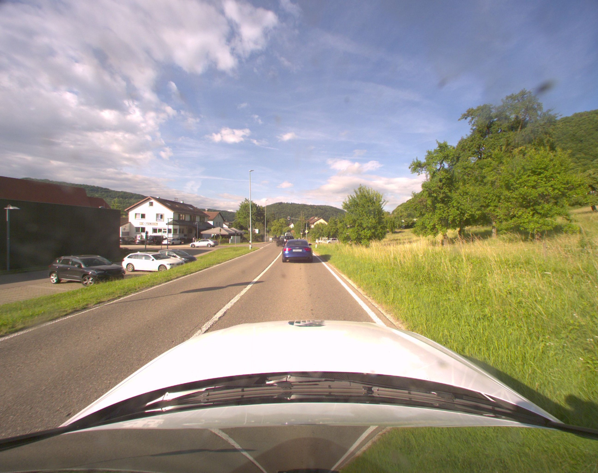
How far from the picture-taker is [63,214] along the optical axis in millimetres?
21330

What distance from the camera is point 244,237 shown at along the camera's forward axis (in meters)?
56.5

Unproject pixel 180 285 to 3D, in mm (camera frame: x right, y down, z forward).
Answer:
(-3891, 1578, 7130)

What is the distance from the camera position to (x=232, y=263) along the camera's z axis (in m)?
13.1

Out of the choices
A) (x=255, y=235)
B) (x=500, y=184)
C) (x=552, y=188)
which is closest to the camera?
(x=552, y=188)

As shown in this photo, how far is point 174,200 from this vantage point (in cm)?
6227

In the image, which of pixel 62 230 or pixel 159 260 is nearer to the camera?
pixel 159 260

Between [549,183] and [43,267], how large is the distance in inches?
1513

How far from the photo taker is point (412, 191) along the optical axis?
2026 cm

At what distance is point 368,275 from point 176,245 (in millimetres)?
48908

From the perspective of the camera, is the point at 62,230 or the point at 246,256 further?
the point at 62,230

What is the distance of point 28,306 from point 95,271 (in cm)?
795

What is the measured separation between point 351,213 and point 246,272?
1850cm

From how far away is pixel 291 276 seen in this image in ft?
28.4

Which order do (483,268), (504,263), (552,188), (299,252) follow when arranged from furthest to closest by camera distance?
(552,188)
(299,252)
(504,263)
(483,268)

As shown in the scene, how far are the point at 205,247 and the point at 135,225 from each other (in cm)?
2254

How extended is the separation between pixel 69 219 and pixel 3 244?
15.3 ft

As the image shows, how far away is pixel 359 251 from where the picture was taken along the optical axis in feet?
56.7

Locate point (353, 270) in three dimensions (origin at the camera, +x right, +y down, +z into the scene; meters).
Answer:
(2.02, 1.38, 8.97)

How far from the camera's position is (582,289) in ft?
14.0

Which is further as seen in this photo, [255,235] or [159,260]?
[255,235]

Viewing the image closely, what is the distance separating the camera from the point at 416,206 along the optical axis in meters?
20.0

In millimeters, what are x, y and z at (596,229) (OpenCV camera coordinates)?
(19838, -351, 15115)
